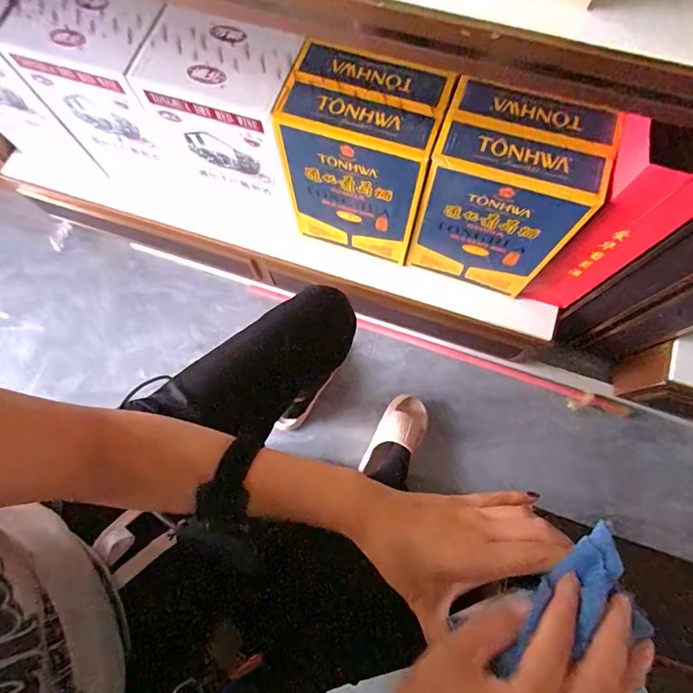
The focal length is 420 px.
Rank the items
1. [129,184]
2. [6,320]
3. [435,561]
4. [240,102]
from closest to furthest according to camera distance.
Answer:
1. [435,561]
2. [240,102]
3. [129,184]
4. [6,320]

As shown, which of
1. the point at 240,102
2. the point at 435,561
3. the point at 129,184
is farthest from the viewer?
the point at 129,184

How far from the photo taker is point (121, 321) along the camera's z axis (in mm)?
1091

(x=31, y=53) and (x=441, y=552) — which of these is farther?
(x=31, y=53)

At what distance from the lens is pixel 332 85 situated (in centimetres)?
60.5

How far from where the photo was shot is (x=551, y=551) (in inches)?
10.53

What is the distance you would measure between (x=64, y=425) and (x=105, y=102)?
0.66 m

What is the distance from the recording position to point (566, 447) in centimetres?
94.3

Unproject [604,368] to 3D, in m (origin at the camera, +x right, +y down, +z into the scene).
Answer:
(0.602, 0.051, 0.975)

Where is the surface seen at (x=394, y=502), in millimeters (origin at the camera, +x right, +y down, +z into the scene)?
(35, 114, 306)

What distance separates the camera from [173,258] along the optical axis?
107.5 cm

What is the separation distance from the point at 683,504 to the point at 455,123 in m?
0.98

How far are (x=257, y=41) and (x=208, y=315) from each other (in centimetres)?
64.5

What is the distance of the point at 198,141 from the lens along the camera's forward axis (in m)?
0.71

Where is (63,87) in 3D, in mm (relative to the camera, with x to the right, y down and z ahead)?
(-470, -430, 693)

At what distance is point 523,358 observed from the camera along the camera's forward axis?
1004 mm

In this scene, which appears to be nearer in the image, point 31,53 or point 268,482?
point 268,482

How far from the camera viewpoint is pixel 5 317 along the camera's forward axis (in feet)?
3.56

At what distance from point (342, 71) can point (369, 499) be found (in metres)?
0.61

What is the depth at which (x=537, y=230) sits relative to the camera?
2.145 feet

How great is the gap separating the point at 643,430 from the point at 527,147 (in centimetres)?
76.2

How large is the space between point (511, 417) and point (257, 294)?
0.70 meters

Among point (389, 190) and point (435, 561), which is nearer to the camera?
point (435, 561)
